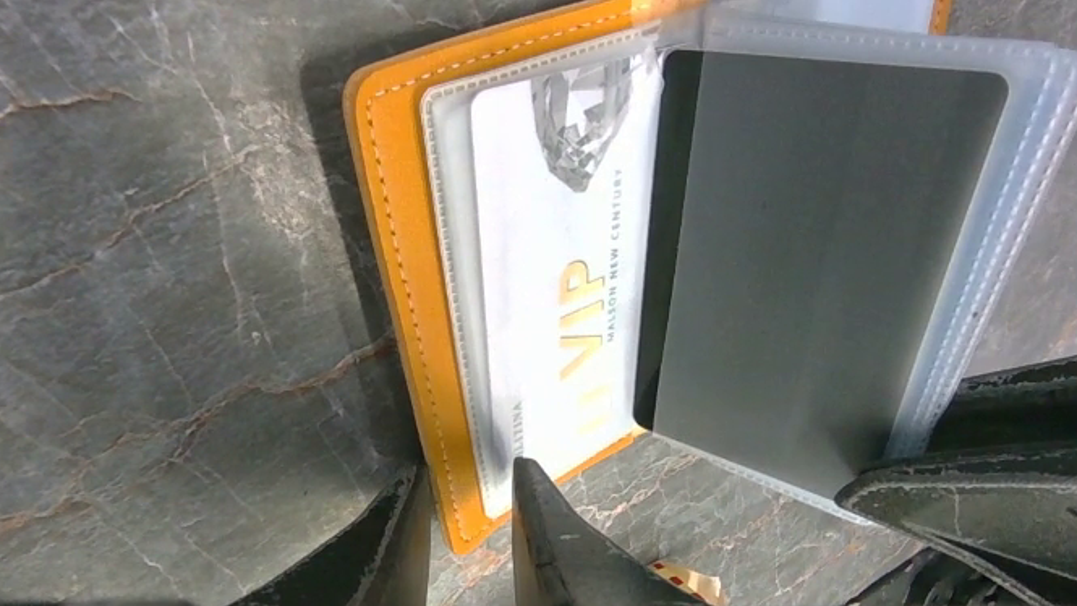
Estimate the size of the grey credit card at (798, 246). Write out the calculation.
Physical span: about 8.3 cm
Endpoints: (731, 460), (857, 63)
Apparent span = sqrt((857 - 731)^2 + (460 - 63)^2) = 417 px
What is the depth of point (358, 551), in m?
0.094
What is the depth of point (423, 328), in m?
0.125
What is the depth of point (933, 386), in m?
0.122
